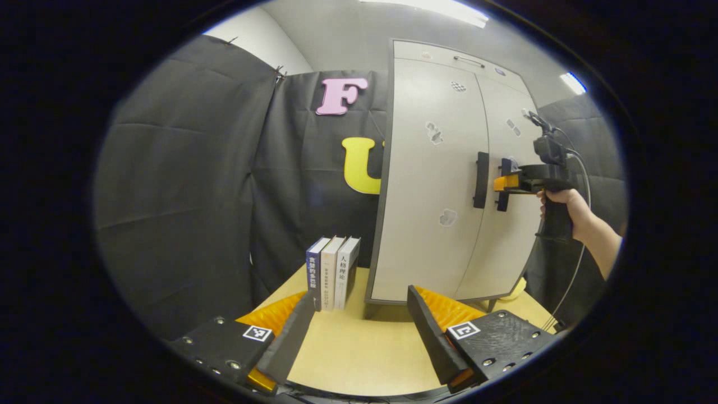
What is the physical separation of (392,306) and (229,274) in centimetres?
77.2

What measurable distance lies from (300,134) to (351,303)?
95.5 cm

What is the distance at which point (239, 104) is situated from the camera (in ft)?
2.042

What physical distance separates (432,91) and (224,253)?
105.8 centimetres

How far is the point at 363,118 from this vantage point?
0.855 m

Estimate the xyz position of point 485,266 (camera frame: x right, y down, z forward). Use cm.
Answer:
(36.9, 20.1, 39.3)

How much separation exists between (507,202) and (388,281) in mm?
393

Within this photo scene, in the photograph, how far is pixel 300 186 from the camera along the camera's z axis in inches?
35.55

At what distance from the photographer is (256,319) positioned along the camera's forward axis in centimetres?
8.0

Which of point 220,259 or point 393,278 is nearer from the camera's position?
point 393,278

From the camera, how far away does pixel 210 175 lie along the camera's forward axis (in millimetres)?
570

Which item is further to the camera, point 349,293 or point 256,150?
point 256,150

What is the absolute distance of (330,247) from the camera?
0.540 meters

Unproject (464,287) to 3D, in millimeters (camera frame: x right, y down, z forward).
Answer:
(319, 278, 413)

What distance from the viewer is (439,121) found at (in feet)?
1.185

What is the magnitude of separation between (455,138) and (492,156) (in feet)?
0.394

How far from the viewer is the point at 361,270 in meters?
0.849

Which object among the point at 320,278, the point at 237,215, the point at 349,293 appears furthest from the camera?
the point at 237,215

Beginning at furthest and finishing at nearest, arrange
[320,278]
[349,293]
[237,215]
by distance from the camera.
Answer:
[237,215], [349,293], [320,278]

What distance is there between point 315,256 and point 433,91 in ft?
2.018

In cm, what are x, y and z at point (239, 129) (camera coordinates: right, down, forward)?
(-59.4, -43.0, 67.6)

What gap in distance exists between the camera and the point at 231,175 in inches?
27.00

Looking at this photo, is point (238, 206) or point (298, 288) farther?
point (238, 206)
